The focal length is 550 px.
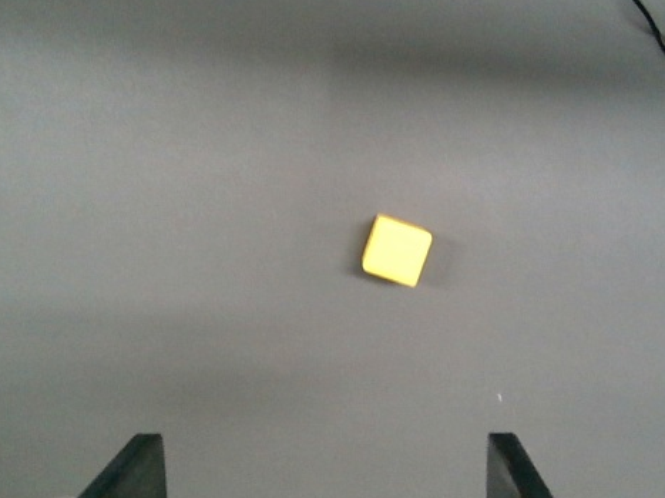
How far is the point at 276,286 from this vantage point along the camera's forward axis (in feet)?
1.810

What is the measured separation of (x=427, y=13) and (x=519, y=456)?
0.475m

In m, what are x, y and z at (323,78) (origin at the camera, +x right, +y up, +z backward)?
(-0.008, 0.162, -0.527)

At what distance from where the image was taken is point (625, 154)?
525mm

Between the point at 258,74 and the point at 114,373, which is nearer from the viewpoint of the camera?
the point at 258,74

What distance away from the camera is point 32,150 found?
54.4 centimetres

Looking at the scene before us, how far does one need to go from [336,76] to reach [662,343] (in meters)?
0.423

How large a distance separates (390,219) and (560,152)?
184 mm

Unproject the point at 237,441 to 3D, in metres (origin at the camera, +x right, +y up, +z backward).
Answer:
(-0.099, -0.201, -0.572)

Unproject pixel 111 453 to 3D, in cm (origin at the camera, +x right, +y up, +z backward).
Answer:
(-23.1, -21.4, -57.8)

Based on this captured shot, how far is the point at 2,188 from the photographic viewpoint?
549mm

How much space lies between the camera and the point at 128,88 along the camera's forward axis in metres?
0.534

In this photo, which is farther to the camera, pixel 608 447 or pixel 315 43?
pixel 608 447

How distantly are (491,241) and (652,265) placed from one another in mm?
164

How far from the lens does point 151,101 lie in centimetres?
53.5

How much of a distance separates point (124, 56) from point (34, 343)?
0.301m

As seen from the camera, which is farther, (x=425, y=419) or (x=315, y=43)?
(x=425, y=419)

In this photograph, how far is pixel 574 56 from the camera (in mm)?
517

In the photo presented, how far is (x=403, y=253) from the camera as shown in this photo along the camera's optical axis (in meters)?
0.491

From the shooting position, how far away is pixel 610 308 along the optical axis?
54.3 centimetres

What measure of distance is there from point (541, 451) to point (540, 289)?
173 mm
